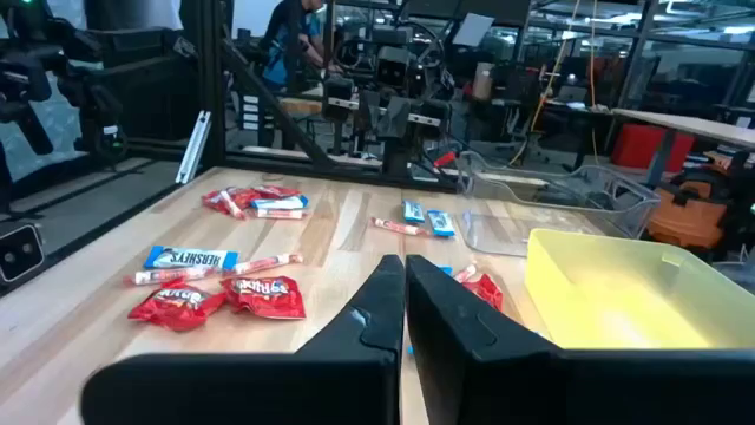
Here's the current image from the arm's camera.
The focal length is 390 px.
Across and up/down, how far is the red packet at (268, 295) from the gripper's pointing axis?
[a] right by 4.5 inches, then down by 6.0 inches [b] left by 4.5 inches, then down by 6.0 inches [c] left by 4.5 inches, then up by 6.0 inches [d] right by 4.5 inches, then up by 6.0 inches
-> [b]
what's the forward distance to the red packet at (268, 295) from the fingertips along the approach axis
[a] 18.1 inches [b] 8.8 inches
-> [b]
